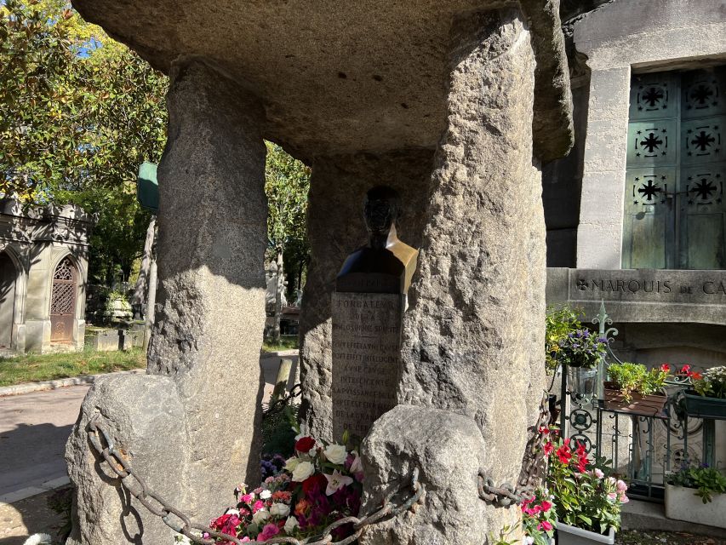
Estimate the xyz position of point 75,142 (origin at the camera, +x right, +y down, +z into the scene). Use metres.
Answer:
(-5.07, -2.29, 8.80)

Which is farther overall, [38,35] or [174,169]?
[38,35]

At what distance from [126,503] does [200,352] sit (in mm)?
837

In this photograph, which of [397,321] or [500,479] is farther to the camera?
[397,321]

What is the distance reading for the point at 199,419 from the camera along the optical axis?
113 inches

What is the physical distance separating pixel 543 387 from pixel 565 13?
5.97 meters

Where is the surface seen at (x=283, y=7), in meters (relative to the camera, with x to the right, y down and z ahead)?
(-0.41, -1.38, 2.60)

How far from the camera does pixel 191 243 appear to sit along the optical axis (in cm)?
294

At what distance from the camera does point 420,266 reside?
2.39m

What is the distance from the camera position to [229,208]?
10.2ft

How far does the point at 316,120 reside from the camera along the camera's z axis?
4.11 m

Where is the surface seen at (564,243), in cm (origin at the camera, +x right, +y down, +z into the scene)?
(319, -45, 789)

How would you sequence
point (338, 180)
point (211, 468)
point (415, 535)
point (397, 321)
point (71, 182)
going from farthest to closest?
point (71, 182)
point (338, 180)
point (397, 321)
point (211, 468)
point (415, 535)

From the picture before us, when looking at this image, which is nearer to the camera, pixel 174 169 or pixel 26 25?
pixel 174 169

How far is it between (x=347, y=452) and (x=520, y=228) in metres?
1.90

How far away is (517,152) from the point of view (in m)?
2.33

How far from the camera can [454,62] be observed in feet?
8.07

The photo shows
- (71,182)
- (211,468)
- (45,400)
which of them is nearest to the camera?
(211,468)

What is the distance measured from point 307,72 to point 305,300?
80.7 inches

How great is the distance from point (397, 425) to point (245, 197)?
5.97 feet

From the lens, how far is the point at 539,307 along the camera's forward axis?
382 cm

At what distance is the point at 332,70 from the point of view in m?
3.29

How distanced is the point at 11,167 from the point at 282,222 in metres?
9.16
